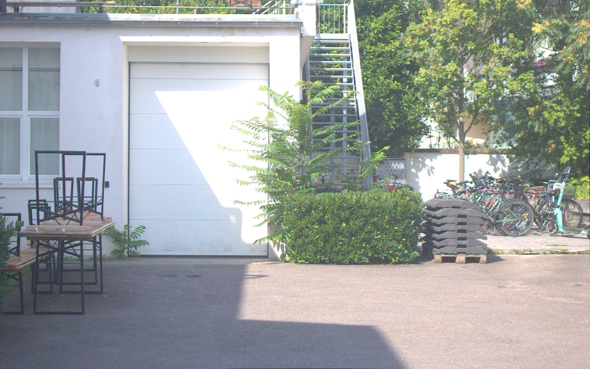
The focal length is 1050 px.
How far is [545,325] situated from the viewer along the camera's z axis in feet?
33.1

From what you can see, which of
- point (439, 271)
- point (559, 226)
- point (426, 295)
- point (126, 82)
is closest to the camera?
point (426, 295)

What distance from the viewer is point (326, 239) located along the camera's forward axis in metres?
15.7

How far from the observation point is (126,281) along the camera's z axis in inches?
518

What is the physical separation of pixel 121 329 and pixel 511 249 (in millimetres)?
9893

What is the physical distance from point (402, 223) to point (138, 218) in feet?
16.6

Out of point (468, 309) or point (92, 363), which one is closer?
point (92, 363)

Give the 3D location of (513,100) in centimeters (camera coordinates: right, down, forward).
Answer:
(568, -207, 2717)

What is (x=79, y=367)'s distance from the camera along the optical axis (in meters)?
7.57

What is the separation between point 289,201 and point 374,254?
6.06 ft

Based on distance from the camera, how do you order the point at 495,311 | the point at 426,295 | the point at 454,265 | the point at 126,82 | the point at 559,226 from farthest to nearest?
the point at 559,226 > the point at 126,82 > the point at 454,265 > the point at 426,295 > the point at 495,311

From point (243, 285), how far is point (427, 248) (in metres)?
5.68

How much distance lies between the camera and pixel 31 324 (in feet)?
31.4

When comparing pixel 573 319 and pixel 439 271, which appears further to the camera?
pixel 439 271

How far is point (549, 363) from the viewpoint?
26.9ft

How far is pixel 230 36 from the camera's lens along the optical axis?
17.6 m

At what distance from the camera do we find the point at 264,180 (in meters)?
18.2

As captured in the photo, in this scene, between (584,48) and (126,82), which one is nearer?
(126,82)

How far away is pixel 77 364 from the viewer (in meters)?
7.75

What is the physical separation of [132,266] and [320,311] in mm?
5156

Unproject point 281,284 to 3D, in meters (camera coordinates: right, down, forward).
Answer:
(-0.15, 1.30, 13.22)

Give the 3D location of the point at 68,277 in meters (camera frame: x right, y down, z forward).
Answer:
(-2.86, 1.22, 13.41)

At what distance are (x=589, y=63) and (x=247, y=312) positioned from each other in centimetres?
1556
